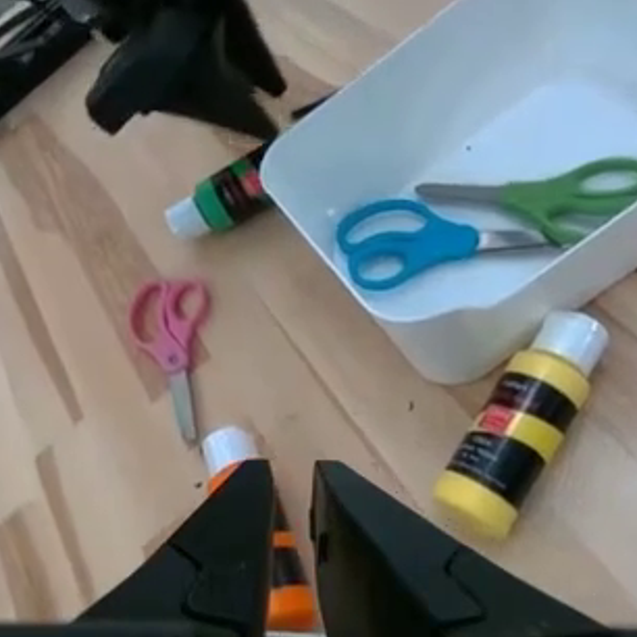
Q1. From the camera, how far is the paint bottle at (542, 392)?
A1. 10.8 inches from the camera.

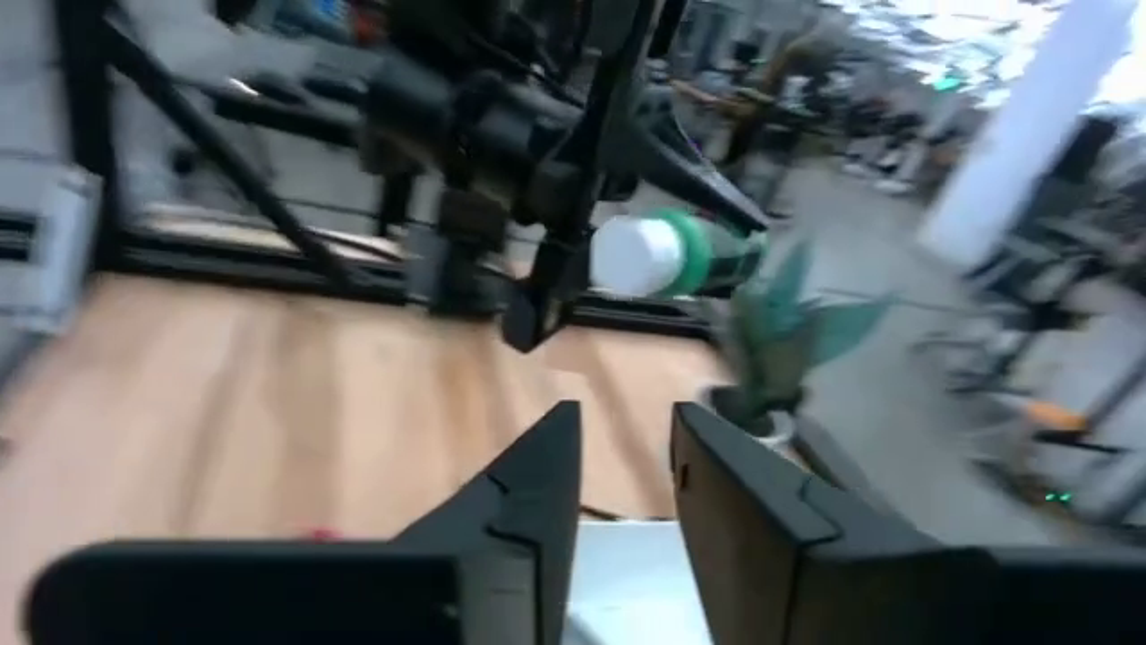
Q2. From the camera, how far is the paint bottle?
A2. 9.6 inches from the camera.

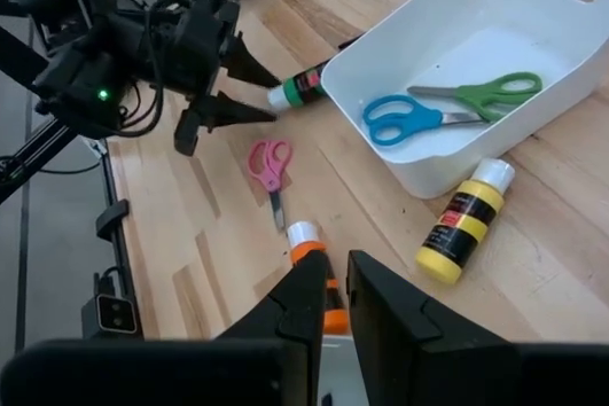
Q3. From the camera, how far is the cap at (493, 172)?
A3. 10.9 inches from the camera.

